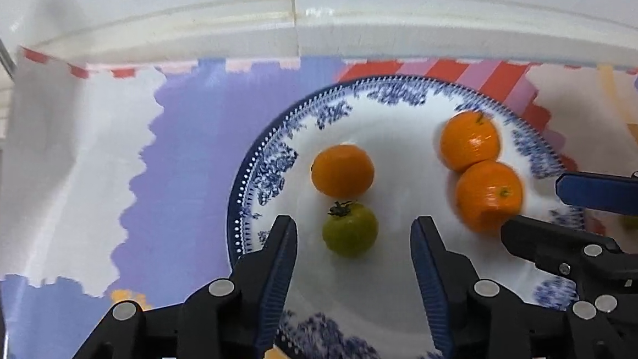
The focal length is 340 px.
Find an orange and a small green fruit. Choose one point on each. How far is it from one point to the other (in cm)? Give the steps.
Orange: pixel (344, 172), depth ≈ 18.3 cm
Small green fruit: pixel (350, 231), depth ≈ 16.1 cm
Gap across the image ≈ 2.7 cm
Depth gap = 18.3 - 16.1 = 2.2 cm
Distance = √(gap across the image² + depth gap²) = √(2.7² + 2.2²) = 3.5 cm
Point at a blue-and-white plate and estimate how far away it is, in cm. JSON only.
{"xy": [352, 323], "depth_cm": 14.6}
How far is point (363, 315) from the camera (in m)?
0.150
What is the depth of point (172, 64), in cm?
25.2
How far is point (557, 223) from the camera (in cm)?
17.8
